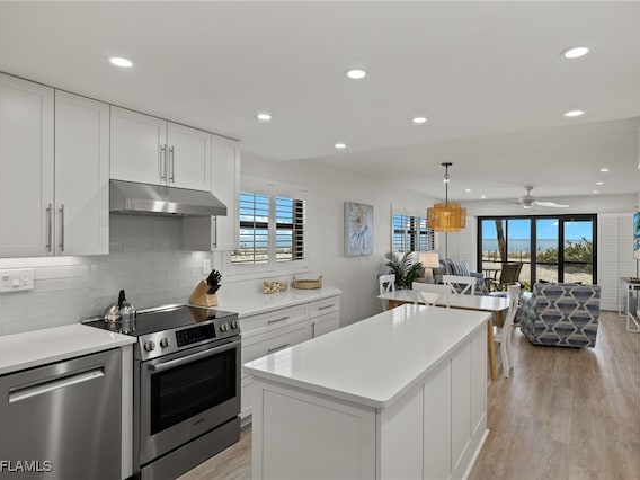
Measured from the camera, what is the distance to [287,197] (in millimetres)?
4645

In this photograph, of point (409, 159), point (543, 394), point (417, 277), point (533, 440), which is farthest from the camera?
point (417, 277)

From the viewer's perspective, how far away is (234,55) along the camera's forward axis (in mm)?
1905

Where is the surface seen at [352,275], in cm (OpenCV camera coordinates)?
(47, 51, 581)

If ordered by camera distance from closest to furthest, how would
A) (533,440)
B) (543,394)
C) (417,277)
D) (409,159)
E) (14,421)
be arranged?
1. (14,421)
2. (533,440)
3. (543,394)
4. (409,159)
5. (417,277)

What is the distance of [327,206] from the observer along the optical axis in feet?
17.5

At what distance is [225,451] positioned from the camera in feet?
9.53

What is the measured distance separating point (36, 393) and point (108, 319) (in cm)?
77

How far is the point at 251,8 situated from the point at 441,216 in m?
4.82

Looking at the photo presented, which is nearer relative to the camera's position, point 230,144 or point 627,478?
point 627,478

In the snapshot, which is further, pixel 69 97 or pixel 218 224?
pixel 218 224

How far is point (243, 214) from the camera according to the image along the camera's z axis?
405 centimetres

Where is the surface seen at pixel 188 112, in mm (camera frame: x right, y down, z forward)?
(-873, -853, 2743)

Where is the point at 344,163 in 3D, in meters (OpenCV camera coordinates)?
(0.31, -0.97, 5.15)

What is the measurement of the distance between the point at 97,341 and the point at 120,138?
1270 millimetres

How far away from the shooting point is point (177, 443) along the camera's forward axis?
2.60 metres

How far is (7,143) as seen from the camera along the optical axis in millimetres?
2153

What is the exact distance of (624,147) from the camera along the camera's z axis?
158 inches

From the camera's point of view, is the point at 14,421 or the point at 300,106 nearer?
the point at 14,421

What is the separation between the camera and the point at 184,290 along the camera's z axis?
341cm

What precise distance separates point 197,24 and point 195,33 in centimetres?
8

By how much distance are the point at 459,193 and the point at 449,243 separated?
2276 mm

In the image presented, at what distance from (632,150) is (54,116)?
5.12 metres
